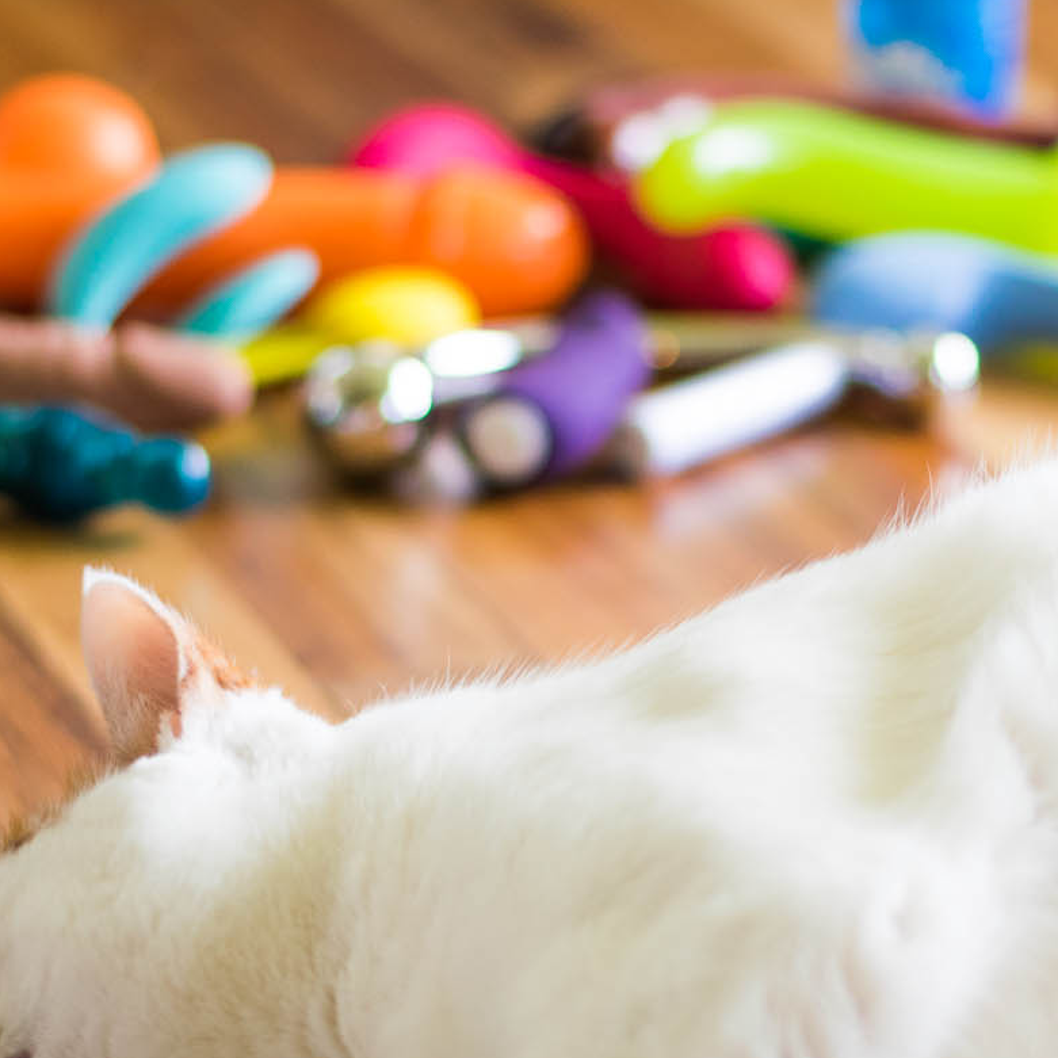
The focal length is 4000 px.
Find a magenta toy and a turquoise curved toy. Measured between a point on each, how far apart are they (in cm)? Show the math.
Magenta toy: at (599, 207), depth ≈ 111.3 cm
Turquoise curved toy: at (152, 229), depth ≈ 106.0 cm
Gap in the image plane ≈ 11.6 cm
Depth gap = 111.3 − 106.0 = 5.3 cm
Total distance = √(gap in the image plane² + depth gap²) = √(11.6² + 5.3²) = 12.8 cm
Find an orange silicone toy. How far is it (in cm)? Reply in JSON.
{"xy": [111, 151], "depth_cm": 110.8}
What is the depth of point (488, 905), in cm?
74.8
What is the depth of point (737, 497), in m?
1.039
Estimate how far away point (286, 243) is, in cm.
108.1
